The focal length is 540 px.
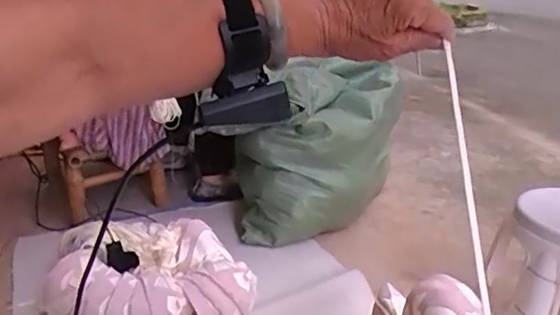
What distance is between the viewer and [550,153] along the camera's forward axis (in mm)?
2282

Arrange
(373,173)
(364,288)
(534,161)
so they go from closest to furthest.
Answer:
(364,288), (373,173), (534,161)

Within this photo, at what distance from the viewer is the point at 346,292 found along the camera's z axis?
127.2 centimetres

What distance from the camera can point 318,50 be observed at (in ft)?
1.400

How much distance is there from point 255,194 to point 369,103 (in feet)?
1.441

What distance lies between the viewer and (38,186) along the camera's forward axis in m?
1.706

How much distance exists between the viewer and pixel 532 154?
2291 millimetres

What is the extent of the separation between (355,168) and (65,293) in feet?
2.886

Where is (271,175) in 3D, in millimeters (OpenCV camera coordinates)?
(-23, 47, 1433)

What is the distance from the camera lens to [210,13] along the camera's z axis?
0.375 m

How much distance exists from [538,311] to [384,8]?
2.727 ft

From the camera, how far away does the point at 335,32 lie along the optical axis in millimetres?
412

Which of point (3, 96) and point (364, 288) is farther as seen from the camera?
point (364, 288)

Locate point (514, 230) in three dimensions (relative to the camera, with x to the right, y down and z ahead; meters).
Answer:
(0.464, 0.145, 1.075)

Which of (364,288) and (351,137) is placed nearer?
(364,288)

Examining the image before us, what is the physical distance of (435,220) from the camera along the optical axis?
5.402ft

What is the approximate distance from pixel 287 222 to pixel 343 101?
0.390 m

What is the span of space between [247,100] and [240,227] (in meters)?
1.145

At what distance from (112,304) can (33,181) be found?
83.1 cm

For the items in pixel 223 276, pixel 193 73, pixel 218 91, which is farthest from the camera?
pixel 223 276

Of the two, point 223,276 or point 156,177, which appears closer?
point 223,276

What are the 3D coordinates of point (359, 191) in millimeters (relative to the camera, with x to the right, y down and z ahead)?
(215, 93, 1472)

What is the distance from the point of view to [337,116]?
149.1cm
